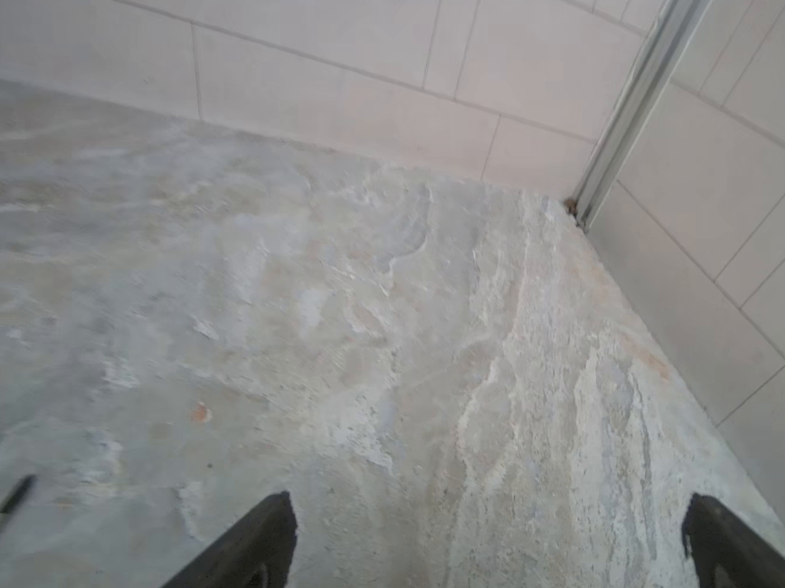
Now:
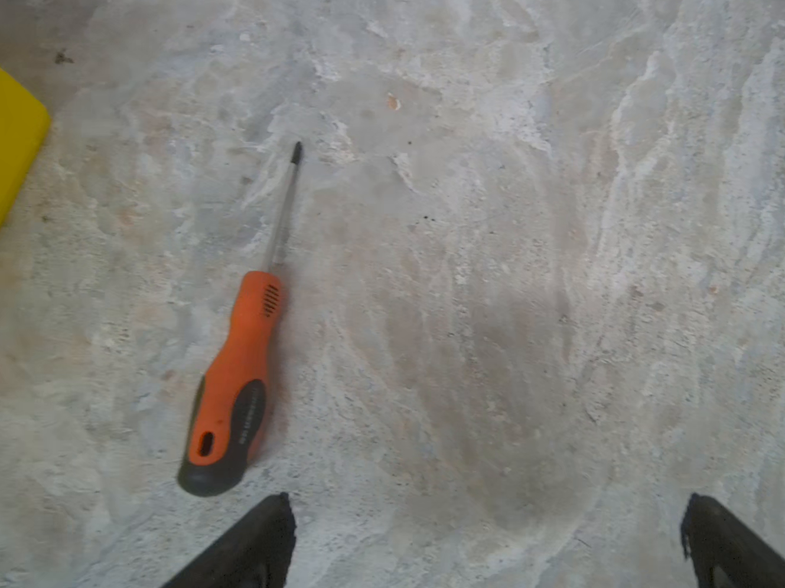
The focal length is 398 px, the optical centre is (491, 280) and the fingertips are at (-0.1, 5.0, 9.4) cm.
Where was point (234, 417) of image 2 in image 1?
out of view
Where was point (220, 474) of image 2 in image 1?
out of view
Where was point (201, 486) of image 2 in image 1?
out of view
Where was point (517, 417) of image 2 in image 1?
out of view
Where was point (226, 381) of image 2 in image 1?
out of view
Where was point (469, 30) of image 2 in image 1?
[316, 334]
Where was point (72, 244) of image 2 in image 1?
out of view
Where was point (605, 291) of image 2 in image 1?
out of view
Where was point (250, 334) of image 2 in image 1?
out of view
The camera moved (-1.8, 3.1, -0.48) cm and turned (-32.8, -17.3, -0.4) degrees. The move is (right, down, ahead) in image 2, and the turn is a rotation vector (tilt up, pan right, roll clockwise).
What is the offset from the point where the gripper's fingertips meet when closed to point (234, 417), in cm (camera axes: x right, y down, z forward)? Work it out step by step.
Same point in image 1: out of view, so can't triangulate
Depth ≈ 15.0 cm
Right of the camera ≈ -9.7 cm
Down from the camera ≈ 4.8 cm
Offset = (right, down, depth) − fingertips = (-9.7, 4.8, 15.0) − (-0.1, 5.0, 9.4) = (-9.6, -0.2, 5.6) cm
Is that point where the fingertips would close? no
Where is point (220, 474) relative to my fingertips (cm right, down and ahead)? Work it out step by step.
Same point in image 1: out of view, so can't triangulate
Depth ≈ 14.4 cm
Right of the camera ≈ -9.8 cm
Down from the camera ≈ 6.5 cm
Offset = (right, down, depth) − fingertips = (-9.8, 6.5, 14.4) − (-0.1, 5.0, 9.4) = (-9.7, 1.5, 5.0) cm
Is that point where the fingertips would close? no
